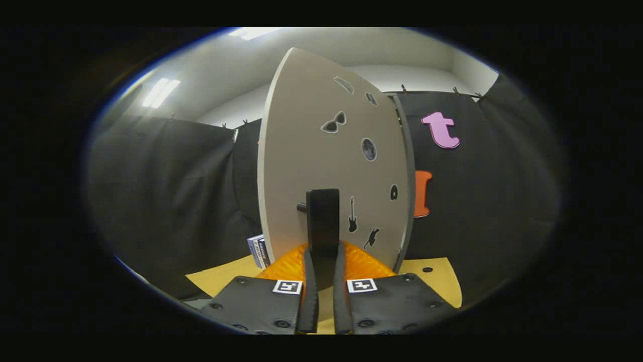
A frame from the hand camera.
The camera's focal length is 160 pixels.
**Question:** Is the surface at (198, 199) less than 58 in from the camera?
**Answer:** Yes

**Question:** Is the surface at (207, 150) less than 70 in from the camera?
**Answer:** Yes

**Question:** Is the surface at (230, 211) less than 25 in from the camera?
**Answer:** No

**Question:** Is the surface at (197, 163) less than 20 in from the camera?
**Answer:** No

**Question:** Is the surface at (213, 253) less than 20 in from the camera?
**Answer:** No

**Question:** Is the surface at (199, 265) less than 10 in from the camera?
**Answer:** No

